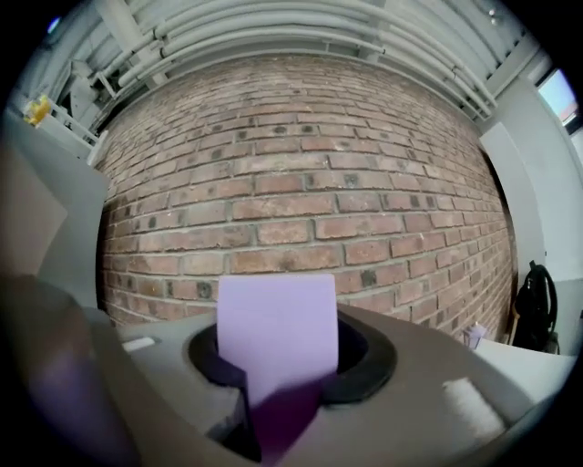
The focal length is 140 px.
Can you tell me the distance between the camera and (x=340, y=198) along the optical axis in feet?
1.019

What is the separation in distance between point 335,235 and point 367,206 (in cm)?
11.5

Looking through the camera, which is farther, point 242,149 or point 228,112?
point 228,112

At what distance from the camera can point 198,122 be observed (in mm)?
369

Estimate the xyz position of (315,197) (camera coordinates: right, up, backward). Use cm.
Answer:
(5.8, 7.8, -31.0)

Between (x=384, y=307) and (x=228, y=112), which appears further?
(x=228, y=112)

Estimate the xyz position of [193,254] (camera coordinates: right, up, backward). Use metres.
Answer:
(-0.225, -0.055, -0.279)

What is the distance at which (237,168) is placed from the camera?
1.063 ft

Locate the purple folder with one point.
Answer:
[279, 327]

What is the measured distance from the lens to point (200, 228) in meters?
0.291

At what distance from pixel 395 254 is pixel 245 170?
429 mm

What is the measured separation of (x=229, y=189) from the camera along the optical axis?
31.2 centimetres

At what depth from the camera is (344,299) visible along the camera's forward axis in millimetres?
265

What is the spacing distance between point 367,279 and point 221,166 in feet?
1.494

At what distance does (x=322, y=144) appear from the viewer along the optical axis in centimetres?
34.3

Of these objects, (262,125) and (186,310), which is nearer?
(186,310)

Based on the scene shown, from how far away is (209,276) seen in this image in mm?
270

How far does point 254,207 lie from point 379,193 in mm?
317
